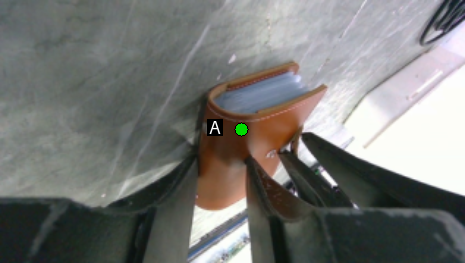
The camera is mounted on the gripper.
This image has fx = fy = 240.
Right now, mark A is 4 cm from the gripper tips.
